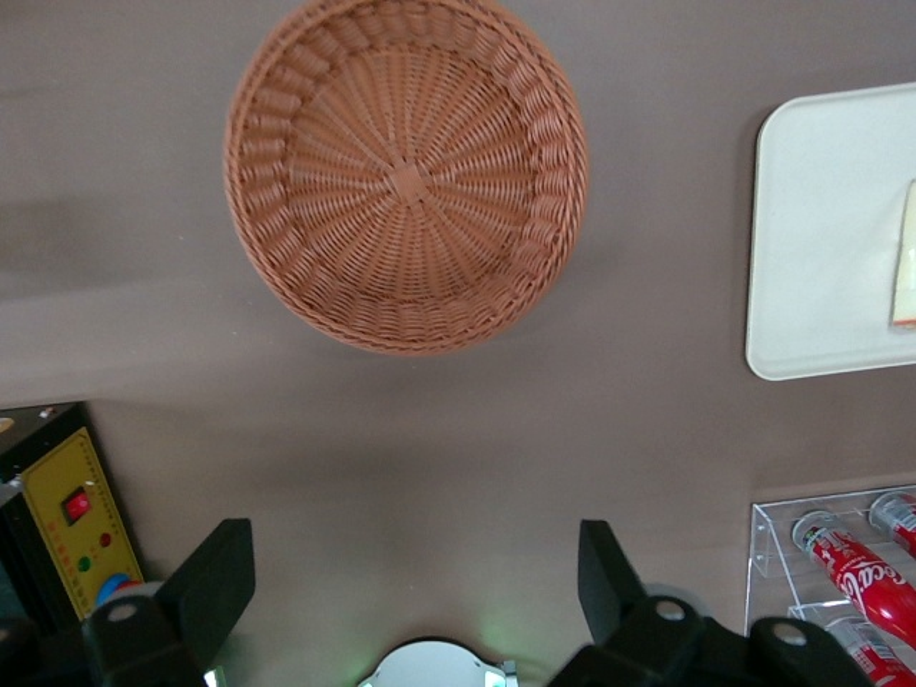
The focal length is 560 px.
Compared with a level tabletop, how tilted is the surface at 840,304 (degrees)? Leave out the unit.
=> 0
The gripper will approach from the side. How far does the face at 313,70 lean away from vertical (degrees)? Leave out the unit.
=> 36
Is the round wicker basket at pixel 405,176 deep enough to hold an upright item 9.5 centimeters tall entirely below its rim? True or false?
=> False.
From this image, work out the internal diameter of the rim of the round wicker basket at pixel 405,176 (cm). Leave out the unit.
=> 27.5
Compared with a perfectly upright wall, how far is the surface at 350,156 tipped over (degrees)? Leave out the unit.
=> 89
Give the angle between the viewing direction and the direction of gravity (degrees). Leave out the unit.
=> 19
